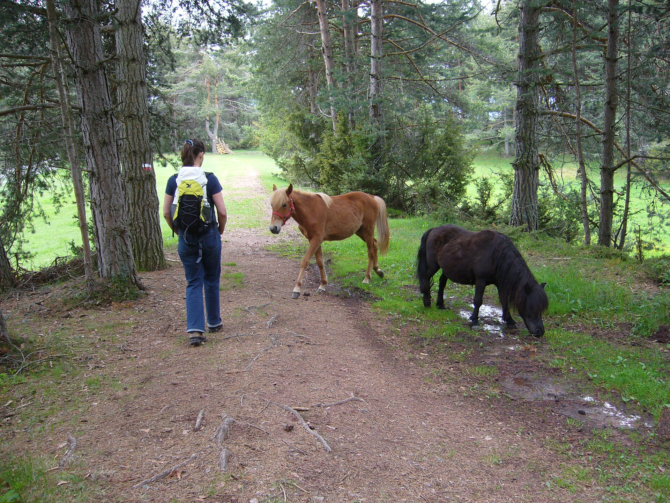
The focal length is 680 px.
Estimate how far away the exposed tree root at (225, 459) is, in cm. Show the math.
Endpoints: (226, 448), (221, 469)
True span ≈ 11.5 cm
Apparent span = sqrt((226 - 221)^2 + (469 - 448)^2) = 22 px
Depth = focal length * true span / apparent span = 680 * 11.5 / 22 = 355.5 cm
